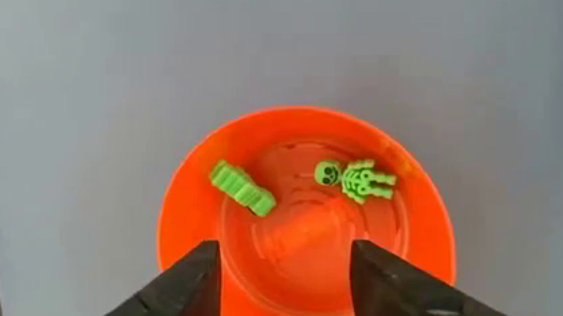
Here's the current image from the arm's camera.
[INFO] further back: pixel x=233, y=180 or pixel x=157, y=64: pixel x=157, y=64
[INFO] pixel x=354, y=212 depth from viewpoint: 8.0 inches
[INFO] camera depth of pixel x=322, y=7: 7.9 inches
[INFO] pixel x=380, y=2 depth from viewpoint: 7.7 inches
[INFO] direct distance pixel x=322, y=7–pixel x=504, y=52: 3.1 inches
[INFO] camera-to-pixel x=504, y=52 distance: 7.4 inches
